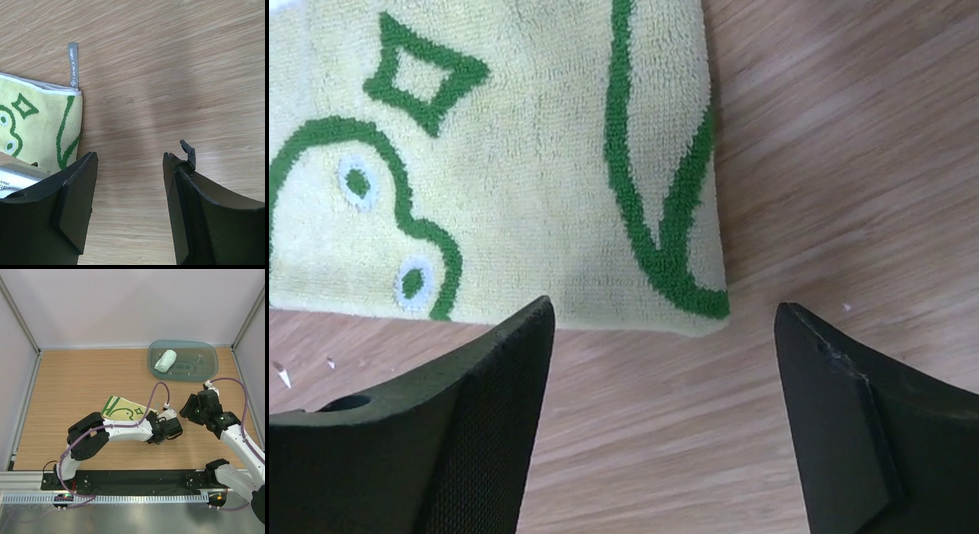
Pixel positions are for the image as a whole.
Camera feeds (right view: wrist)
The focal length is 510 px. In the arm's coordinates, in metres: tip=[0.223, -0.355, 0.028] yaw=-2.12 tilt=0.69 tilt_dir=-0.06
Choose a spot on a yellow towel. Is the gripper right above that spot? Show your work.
Yellow towel: pixel (461, 135)
Spot straight below the gripper: (668, 314)
Offset right in the image ≈ -0.070 m
Offset up in the image ≈ 0.052 m
Image right, in the arm's axes = (cos(yaw), sin(yaw)) = (cos(-2.12), sin(-2.12)) = (-0.522, -0.853)
Image up, in the arm's axes = (-sin(yaw), cos(yaw)) = (0.853, -0.522)
Move = offset right * image right + offset up * image up = -0.070 * (-0.522, -0.853) + 0.052 * (0.853, -0.522) = (0.081, 0.033) m
Goal = tip + move = (0.223, -0.355) + (0.081, 0.033) = (0.304, -0.322) m
Length of the move = sqrt(0.081^2 + 0.033^2) = 0.087 m
Lined up (within 0.02 m)? 0.087 >= 0.02, so no
